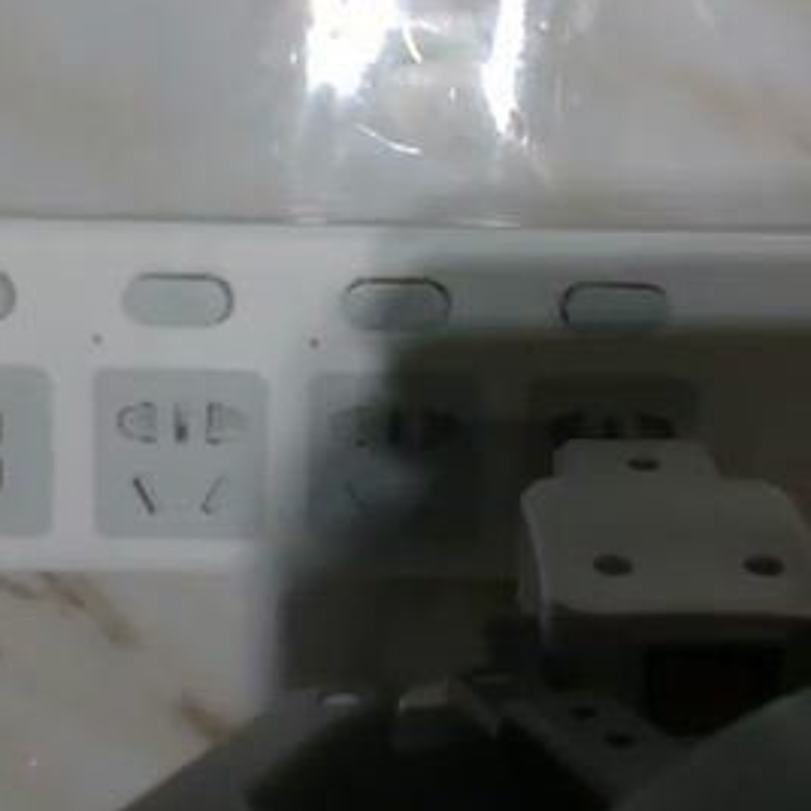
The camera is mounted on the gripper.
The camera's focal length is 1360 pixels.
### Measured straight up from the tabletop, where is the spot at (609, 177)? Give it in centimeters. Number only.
0.0

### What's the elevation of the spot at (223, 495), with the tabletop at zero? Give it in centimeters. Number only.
3.0

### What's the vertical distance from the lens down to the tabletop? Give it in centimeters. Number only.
29.2

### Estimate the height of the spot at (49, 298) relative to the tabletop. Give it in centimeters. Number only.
3.2

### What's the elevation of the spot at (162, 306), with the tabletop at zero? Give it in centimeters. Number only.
3.3

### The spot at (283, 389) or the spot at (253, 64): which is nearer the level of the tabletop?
spot at (253, 64)

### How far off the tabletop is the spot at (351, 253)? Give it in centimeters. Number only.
3.1

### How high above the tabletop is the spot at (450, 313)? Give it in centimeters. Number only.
3.2

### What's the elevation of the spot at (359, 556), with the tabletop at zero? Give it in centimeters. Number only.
3.0

